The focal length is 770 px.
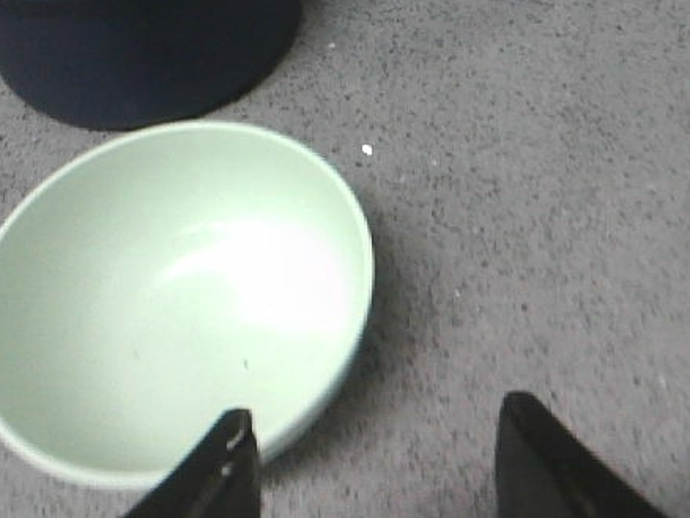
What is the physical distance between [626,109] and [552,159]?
4.6 cm

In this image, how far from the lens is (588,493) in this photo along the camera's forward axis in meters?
0.084

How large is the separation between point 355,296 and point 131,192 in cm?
10.3

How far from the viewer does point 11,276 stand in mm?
279

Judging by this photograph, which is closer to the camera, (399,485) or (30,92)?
(399,485)

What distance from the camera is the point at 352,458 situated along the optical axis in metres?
0.276

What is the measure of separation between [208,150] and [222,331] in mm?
71

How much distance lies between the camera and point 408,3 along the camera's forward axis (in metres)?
0.404

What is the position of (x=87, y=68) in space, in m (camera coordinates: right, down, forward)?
(-0.110, -0.082, 0.336)

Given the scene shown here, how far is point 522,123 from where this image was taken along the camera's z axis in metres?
0.352

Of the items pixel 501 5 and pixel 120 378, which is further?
pixel 501 5

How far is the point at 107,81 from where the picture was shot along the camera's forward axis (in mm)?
343

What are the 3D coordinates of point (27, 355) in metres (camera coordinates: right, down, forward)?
(-0.110, 0.033, 0.275)

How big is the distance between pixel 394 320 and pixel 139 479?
0.391 ft

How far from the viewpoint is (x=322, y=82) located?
37.9 centimetres

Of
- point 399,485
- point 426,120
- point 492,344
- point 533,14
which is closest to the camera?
point 399,485

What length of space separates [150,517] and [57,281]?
0.229m

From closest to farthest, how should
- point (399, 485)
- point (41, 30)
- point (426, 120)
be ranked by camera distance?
1. point (399, 485)
2. point (41, 30)
3. point (426, 120)

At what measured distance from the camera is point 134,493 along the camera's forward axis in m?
0.279

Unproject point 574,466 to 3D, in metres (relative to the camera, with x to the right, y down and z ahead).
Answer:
(0.027, 0.024, 0.090)

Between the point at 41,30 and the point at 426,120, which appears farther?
the point at 426,120

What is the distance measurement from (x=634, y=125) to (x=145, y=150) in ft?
0.692

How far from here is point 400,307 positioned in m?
0.307
